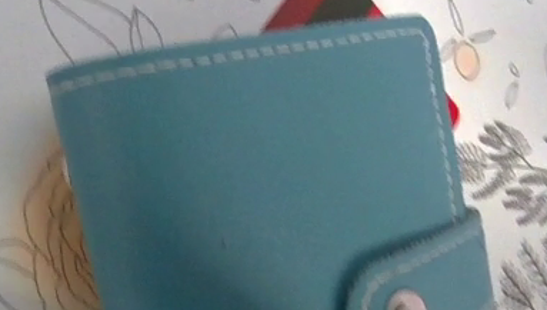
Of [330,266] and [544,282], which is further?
[544,282]

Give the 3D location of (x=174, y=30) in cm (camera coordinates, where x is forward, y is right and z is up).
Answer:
(12.0, -1.9, 2.3)

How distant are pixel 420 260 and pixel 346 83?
34 millimetres

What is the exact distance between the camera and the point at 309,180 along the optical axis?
10.2 centimetres

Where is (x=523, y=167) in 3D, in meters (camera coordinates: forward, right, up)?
(0.172, 0.067, -0.004)

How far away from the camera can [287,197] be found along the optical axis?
0.100 metres

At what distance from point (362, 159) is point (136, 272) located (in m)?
0.043

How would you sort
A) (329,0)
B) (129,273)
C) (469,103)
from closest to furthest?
1. (129,273)
2. (329,0)
3. (469,103)

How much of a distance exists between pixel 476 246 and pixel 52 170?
0.081 m

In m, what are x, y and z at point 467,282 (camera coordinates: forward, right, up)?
(0.120, 0.038, -0.025)

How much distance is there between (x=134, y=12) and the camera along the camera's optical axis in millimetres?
116

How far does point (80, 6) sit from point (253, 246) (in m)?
0.053

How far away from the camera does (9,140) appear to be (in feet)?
0.330

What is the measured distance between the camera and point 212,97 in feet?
0.311

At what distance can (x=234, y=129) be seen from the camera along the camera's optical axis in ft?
0.315

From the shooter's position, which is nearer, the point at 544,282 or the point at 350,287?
the point at 350,287

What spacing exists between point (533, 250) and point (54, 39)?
0.135 meters

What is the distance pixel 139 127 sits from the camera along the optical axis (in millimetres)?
88

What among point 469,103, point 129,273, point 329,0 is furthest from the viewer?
point 469,103

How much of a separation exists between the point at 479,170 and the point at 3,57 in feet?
0.383

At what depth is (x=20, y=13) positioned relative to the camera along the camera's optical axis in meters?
0.104

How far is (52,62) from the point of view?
0.106 metres
